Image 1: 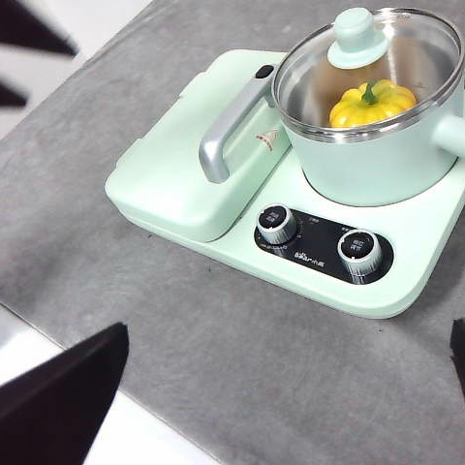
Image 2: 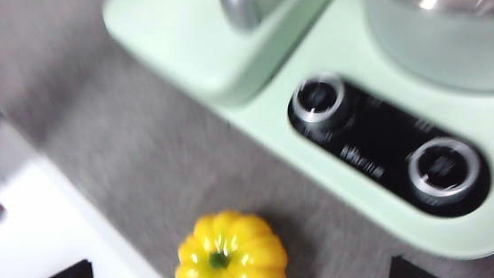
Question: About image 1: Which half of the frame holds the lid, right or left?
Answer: right

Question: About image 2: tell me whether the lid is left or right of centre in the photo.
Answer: left

